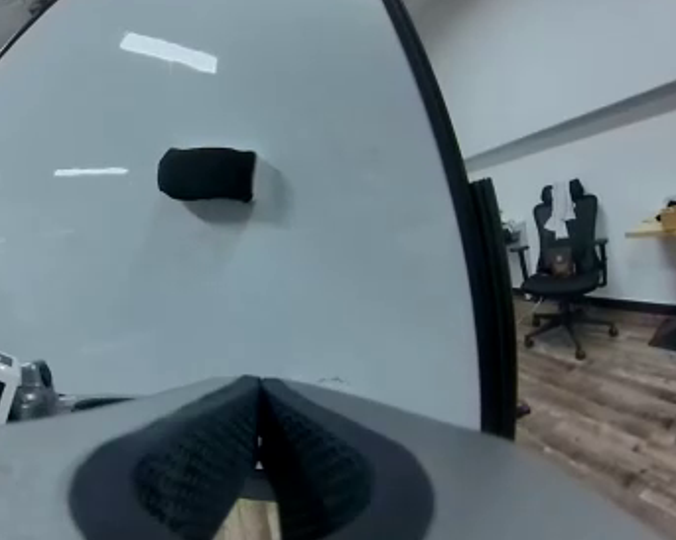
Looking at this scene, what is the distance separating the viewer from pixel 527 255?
2.31 m

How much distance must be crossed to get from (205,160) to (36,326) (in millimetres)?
495

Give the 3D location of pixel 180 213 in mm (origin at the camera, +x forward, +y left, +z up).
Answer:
(322, 190, 66)

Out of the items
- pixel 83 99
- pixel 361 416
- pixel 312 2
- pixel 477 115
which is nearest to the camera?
pixel 361 416

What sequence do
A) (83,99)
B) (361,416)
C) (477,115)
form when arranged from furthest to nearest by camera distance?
(477,115) → (83,99) → (361,416)

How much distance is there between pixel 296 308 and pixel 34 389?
0.25 metres

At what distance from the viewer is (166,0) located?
0.896 feet

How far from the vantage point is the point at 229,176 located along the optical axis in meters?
0.28

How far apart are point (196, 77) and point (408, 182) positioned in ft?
0.94

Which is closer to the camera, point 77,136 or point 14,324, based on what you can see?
point 77,136

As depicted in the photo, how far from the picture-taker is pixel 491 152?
2853 millimetres

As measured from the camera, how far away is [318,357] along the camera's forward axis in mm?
337

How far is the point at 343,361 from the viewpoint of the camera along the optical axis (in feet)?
1.10

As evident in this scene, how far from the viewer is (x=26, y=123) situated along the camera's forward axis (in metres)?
0.32

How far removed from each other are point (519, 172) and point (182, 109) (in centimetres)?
322.6

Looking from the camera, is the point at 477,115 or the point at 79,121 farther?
the point at 477,115

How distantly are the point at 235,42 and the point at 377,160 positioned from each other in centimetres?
22.8

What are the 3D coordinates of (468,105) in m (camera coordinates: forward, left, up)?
(2.838, -1.432, 1.650)

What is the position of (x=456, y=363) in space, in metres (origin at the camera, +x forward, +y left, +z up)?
(0.329, -0.131, -0.102)

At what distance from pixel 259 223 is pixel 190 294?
12.8 cm

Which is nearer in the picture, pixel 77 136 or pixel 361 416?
pixel 361 416

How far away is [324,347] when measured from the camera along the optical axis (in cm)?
33.5

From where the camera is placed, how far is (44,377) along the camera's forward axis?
146 mm
